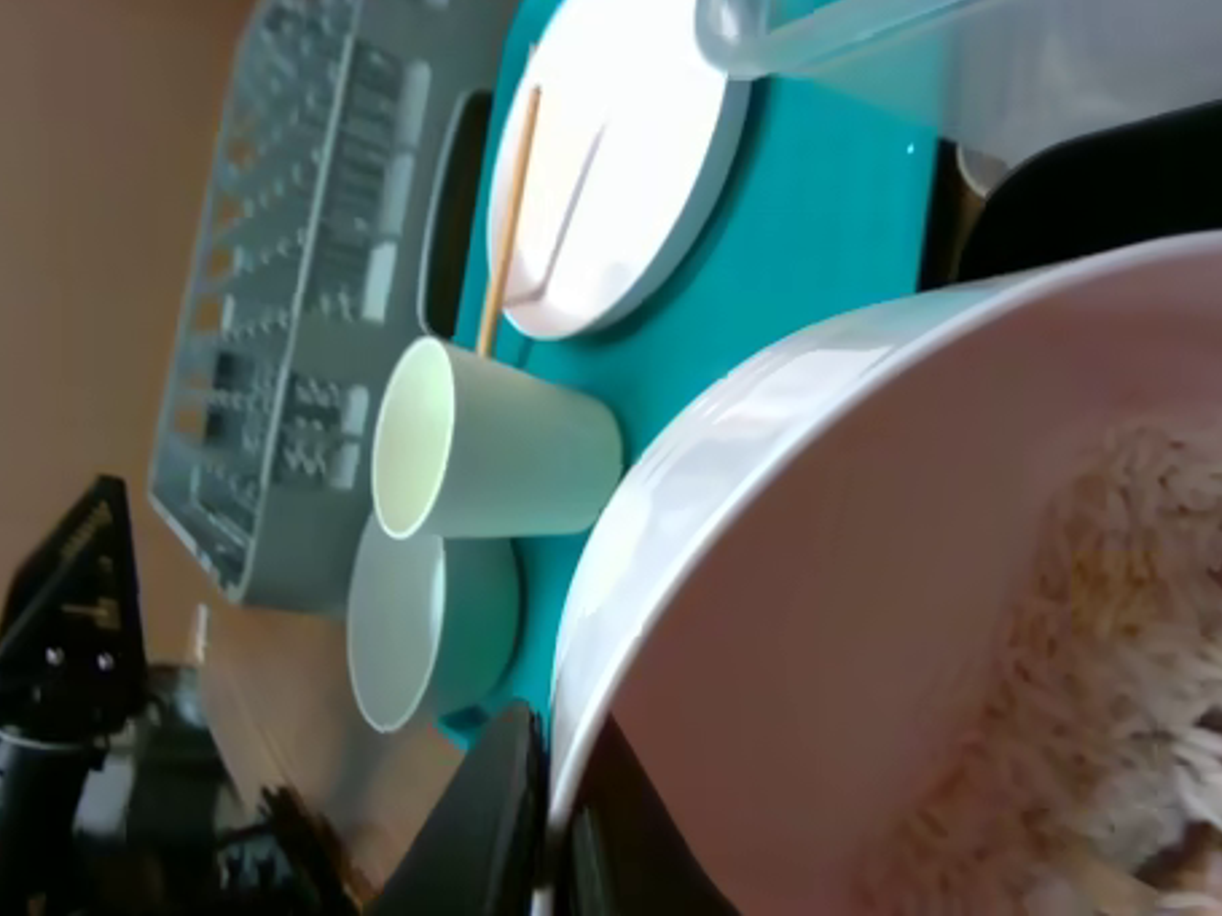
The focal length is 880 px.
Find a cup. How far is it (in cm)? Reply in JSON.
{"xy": [498, 444], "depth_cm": 31.2}
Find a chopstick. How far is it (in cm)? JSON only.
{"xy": [535, 98], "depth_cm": 43.9}
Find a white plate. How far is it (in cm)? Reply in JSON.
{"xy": [643, 108], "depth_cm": 38.2}
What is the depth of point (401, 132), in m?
0.50
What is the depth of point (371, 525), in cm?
46.3
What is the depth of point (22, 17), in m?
0.90
